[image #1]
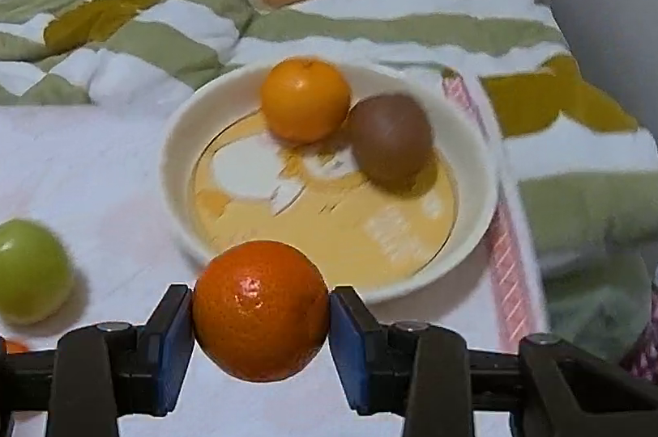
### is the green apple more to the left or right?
left

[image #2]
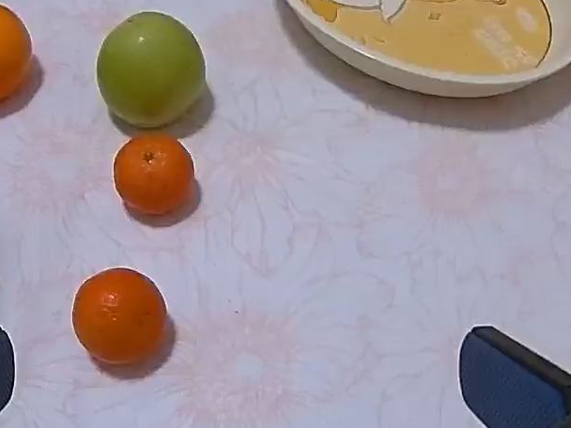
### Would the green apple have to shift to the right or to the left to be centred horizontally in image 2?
right

